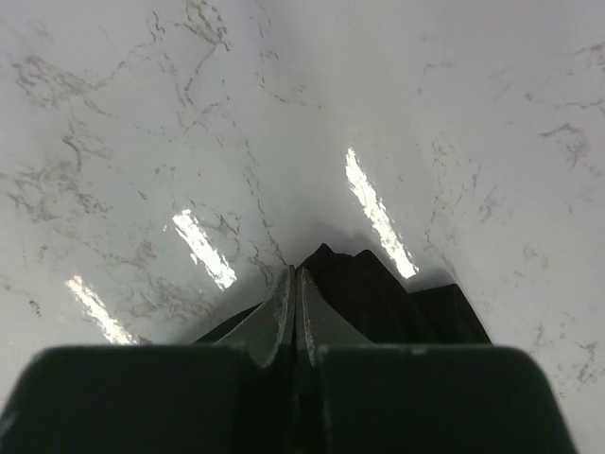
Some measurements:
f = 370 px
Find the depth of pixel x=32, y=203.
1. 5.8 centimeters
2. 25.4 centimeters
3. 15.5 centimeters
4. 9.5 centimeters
3.
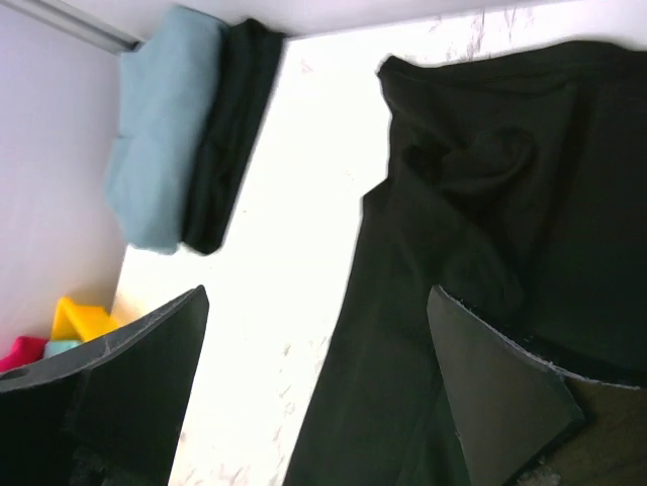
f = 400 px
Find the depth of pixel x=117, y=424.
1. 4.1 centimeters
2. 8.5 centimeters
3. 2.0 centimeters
2.
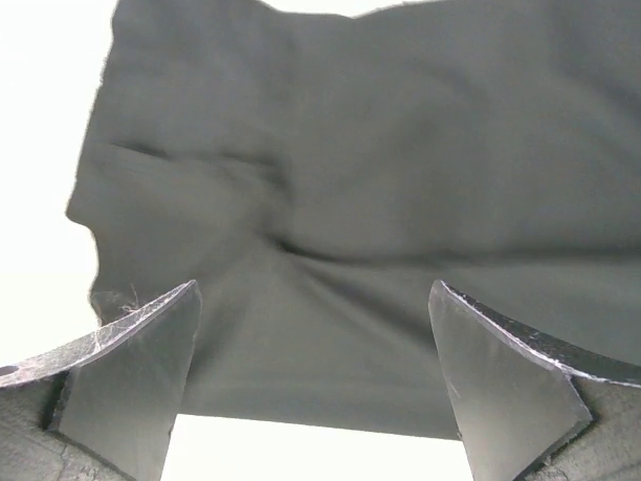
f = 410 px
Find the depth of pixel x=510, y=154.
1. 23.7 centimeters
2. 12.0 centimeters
1.
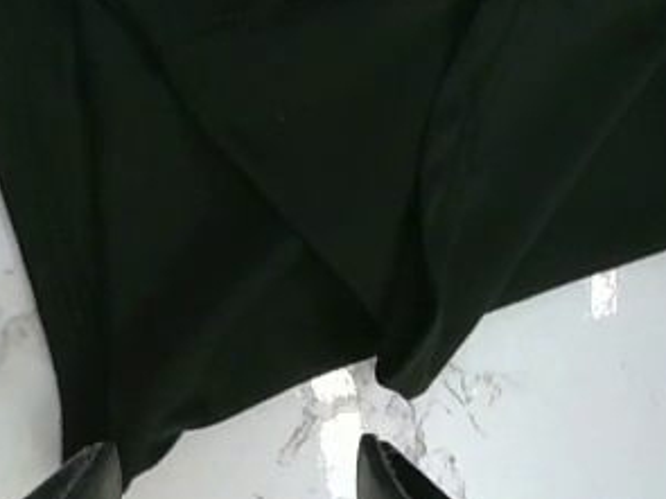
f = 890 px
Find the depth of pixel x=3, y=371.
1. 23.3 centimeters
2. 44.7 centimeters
1.
